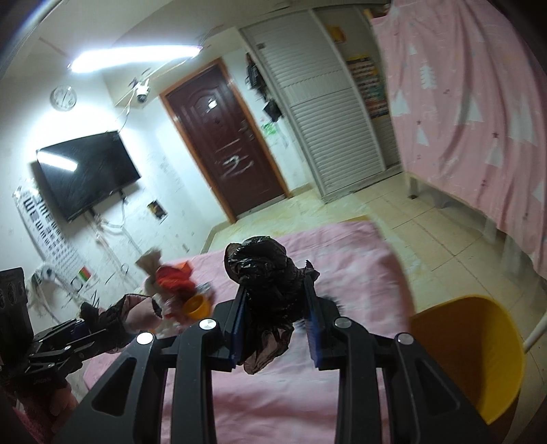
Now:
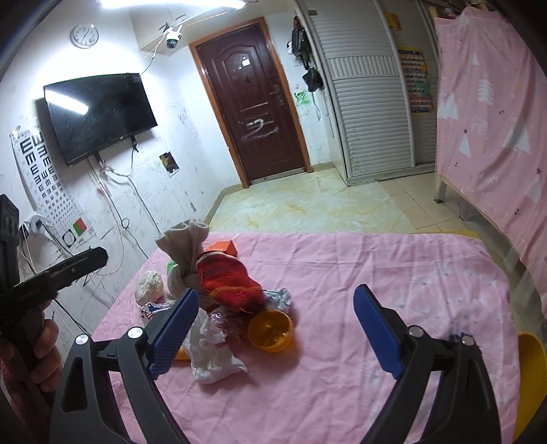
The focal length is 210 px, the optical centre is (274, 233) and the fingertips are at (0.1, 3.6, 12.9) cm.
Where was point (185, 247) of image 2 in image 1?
[150, 265]
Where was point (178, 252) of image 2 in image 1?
[149, 269]
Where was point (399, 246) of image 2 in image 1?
[289, 242]
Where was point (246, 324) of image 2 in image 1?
[183, 305]
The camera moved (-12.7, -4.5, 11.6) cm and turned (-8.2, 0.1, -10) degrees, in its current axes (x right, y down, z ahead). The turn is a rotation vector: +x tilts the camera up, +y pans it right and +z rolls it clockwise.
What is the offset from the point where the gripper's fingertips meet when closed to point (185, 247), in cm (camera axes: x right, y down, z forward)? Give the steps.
Same point in image 1: (150, 265)
Lens distortion: too large to triangulate
Depth ~ 21.1 cm
Right of the camera ~ -9.6 cm
Down from the camera ~ 1.4 cm
Offset = (right, down, depth) - fingertips = (-9.6, 1.4, 21.1) - (0.1, 3.6, 12.9) = (-9.7, -2.2, 8.2) cm
If I closed now, would that point be between the fingertips? no
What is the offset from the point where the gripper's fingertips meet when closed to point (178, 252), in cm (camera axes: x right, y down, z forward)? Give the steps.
Same point in image 1: (149, 269)
Lens distortion: large, but it mostly cancels out here
Corrected for the turn = (149, 269) rotated by (8.2, -0.1, 10) degrees = (148, 217)
Disparity in y = 217 - 252 = -35 px
Pixels from centre = 217 - 233 = -16 px
Depth = (focal length * move down - pixels from centre * move ahead) / disparity = (210 * (-4.5) - (-16) * 11.6) / (-35) = (-945 - (-185.6)) / (-35) = -759.4 / (-35) = 21.7 cm
Right of the camera ~ -10.7 cm
Down from the camera ~ 2.1 cm
Offset = (right, down, depth) - fingertips = (-10.7, 2.1, 21.7) - (0.1, 3.6, 12.9) = (-10.8, -1.5, 8.8) cm
If I closed now, would that point be between the fingertips? no
